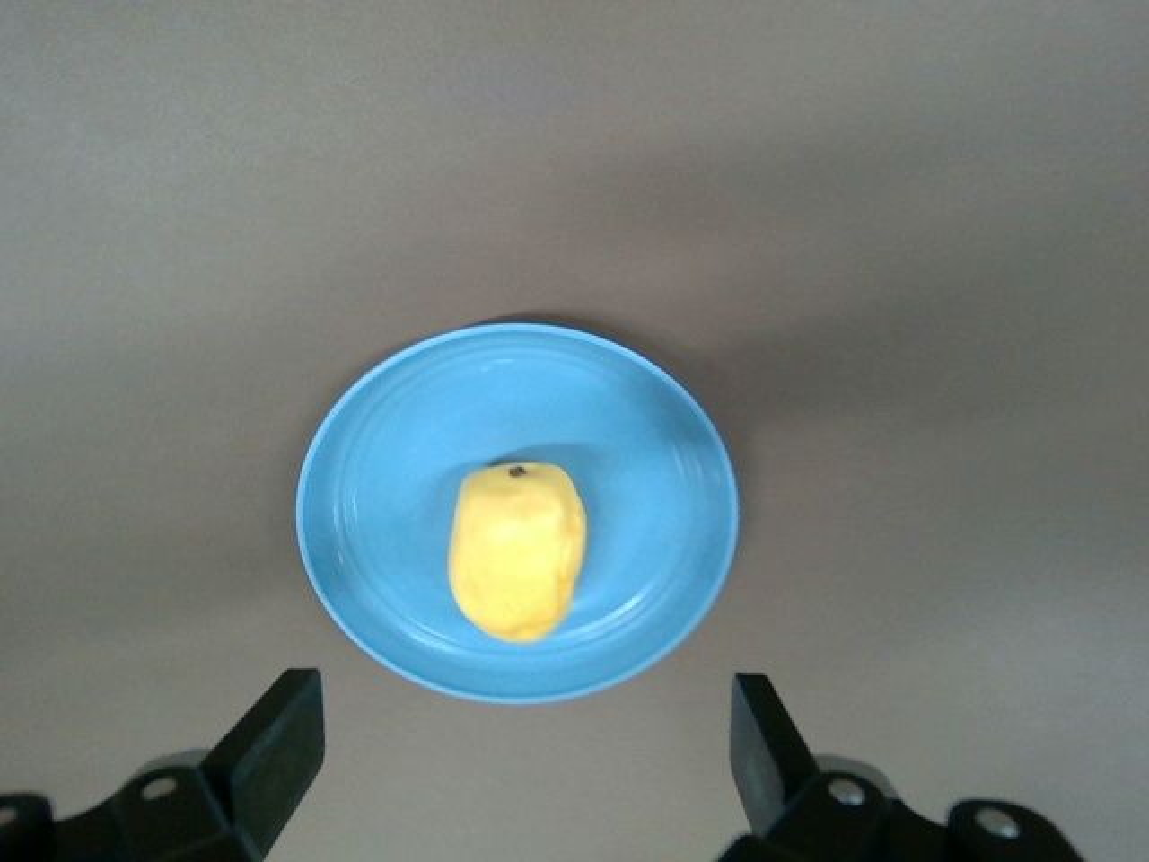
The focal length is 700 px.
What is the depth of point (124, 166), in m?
0.270
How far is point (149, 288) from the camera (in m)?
0.288
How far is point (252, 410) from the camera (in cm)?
31.1
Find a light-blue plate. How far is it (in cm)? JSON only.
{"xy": [469, 399], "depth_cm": 31.1}
